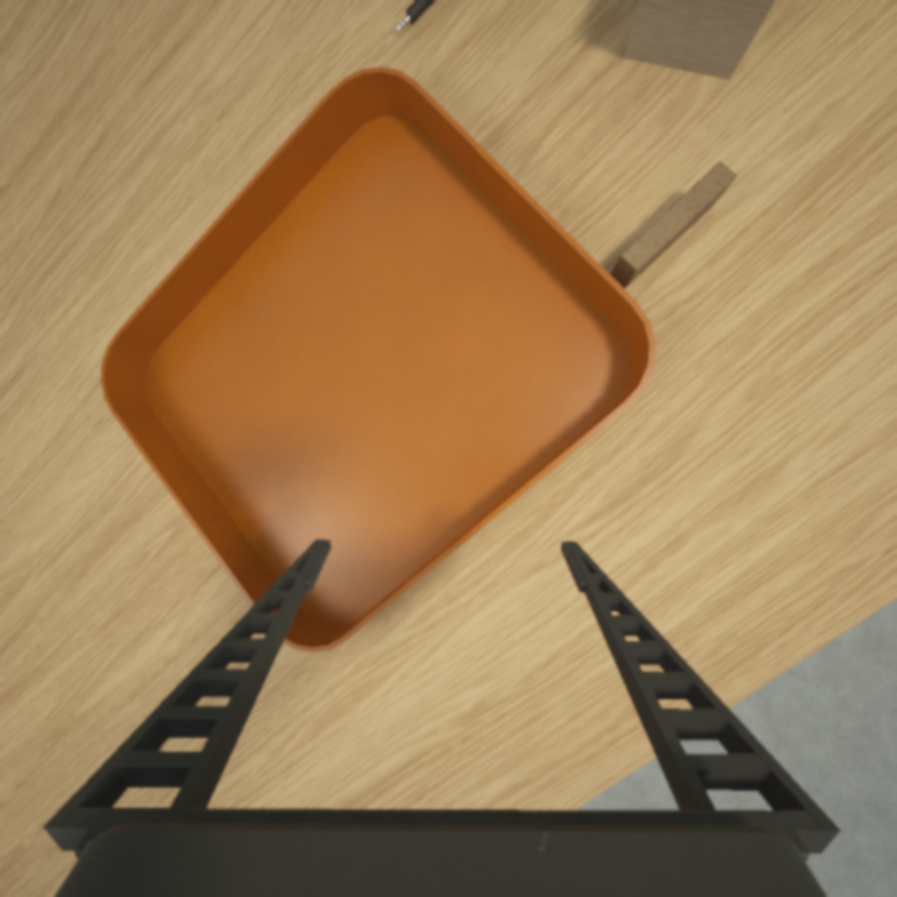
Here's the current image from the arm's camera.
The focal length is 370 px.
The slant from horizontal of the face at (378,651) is 0 degrees.
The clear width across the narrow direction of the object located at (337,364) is 316 millimetres.
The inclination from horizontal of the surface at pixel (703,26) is 90 degrees.
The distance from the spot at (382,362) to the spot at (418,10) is 288 millimetres.
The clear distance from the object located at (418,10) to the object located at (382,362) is 65 millimetres.
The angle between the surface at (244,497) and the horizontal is 0 degrees.
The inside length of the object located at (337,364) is 352 millimetres.
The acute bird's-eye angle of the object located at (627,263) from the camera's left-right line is 43 degrees.
